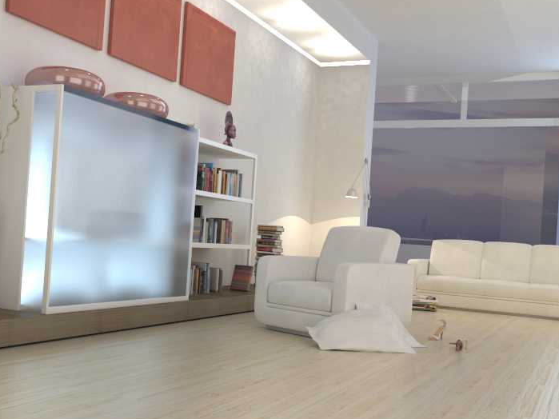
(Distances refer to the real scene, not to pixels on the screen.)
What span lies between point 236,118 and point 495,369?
4.35 m

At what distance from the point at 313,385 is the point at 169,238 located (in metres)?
2.26

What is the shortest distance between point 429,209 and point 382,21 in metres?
8.57

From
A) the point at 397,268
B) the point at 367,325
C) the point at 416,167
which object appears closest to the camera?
the point at 367,325

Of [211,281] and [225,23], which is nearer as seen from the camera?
[211,281]

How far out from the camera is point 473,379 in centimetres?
399

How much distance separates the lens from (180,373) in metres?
3.54

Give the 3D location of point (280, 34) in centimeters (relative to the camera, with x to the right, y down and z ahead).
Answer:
(1, -215, 880)

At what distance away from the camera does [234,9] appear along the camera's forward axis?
7682mm

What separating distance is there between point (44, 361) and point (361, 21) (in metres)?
6.94

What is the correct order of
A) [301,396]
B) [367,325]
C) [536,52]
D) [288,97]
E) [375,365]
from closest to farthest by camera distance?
[301,396], [375,365], [367,325], [288,97], [536,52]

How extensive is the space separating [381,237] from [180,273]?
1.61 meters

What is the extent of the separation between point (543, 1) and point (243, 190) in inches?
158

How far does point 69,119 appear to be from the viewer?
431 cm

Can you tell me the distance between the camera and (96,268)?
4.60 meters

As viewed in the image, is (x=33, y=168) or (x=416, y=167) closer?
(x=33, y=168)

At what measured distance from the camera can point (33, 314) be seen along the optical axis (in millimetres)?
4137

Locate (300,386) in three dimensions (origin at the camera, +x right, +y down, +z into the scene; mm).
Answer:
(100, 861, 3438)

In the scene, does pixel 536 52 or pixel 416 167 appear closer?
pixel 536 52

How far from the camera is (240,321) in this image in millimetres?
5937

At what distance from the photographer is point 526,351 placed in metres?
5.33

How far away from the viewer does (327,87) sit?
396 inches

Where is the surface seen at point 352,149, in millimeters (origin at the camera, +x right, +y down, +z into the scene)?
(996, -818, 9854)
